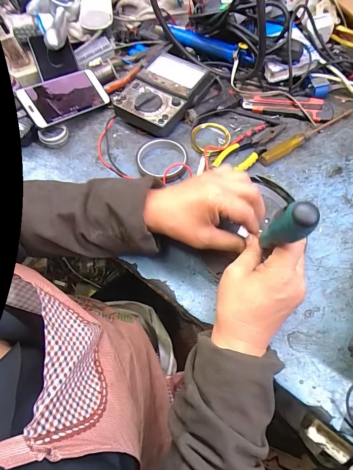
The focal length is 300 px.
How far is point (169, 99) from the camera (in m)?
0.540
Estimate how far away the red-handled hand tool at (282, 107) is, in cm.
55.6
